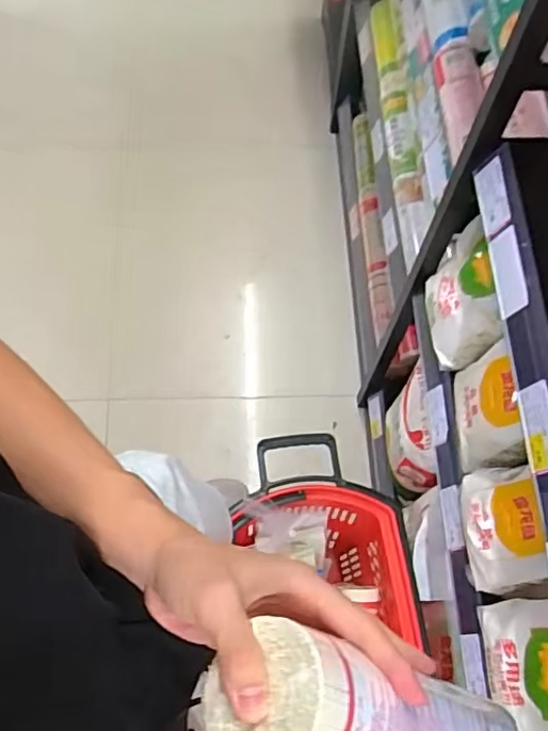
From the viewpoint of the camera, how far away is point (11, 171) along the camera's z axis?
1834 millimetres

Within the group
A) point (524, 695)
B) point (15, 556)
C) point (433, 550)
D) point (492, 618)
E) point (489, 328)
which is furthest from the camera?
point (433, 550)

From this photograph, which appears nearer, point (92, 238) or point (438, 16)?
point (438, 16)

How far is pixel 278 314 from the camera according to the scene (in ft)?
5.424

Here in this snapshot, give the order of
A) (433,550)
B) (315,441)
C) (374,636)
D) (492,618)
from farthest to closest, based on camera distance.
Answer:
(315,441) > (433,550) > (492,618) > (374,636)

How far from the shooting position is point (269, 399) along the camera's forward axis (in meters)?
1.501

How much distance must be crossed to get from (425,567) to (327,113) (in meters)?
1.325

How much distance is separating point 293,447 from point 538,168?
570mm

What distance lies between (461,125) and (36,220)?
1254mm

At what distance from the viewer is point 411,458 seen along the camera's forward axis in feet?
3.688

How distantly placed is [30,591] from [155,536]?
0.083m

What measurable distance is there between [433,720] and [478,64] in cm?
94.7

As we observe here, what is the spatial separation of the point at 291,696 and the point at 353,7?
1.517 m

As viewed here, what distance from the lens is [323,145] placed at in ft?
6.093

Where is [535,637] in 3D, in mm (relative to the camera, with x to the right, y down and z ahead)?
(298, 313, 667)

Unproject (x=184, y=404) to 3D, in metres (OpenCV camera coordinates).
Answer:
(-0.219, 0.104, 1.491)

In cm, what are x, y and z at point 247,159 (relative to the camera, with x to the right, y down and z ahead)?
(-8.8, -65.3, 210.3)

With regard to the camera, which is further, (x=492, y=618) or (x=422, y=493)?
(x=422, y=493)

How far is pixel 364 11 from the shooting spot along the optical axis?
1426mm

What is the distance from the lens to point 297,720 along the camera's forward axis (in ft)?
0.795

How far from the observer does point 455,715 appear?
327mm

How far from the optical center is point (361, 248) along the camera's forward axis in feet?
4.926

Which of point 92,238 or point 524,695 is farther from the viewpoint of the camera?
point 92,238
